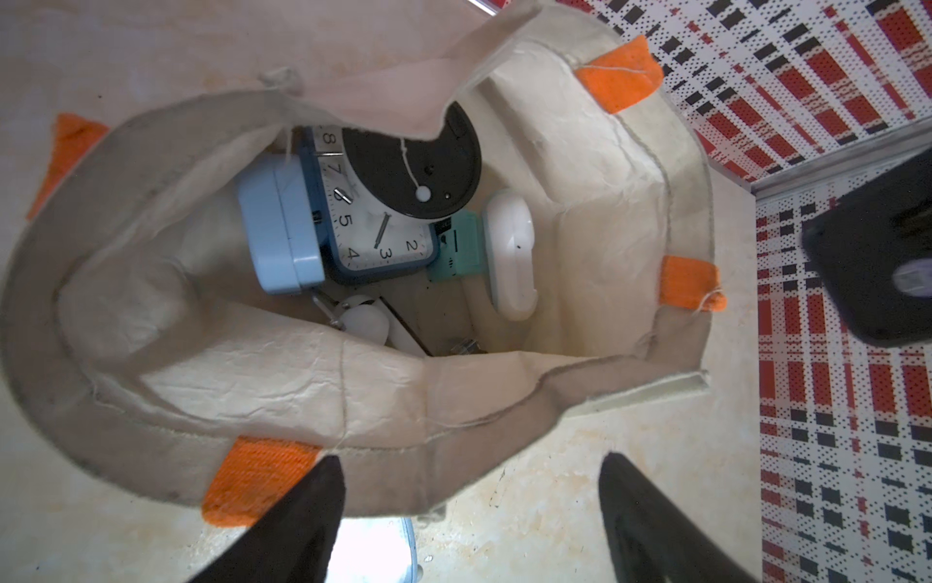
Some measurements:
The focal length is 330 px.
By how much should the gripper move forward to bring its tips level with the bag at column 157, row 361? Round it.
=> 3 inches
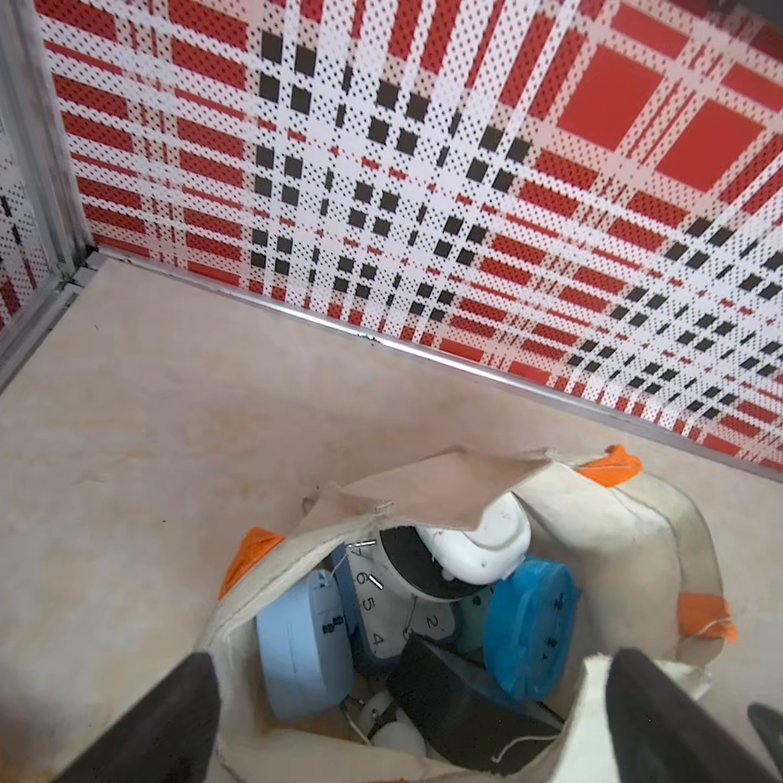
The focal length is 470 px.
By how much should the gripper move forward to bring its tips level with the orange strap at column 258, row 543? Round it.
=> 5 inches
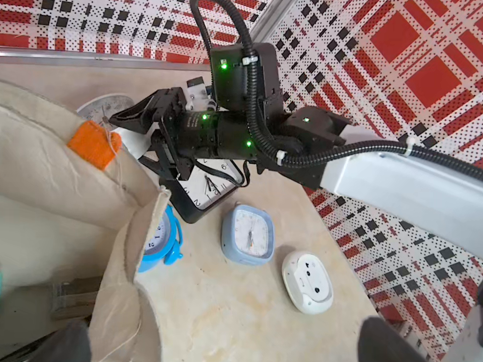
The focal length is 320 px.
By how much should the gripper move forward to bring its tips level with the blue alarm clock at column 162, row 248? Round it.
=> 12 inches
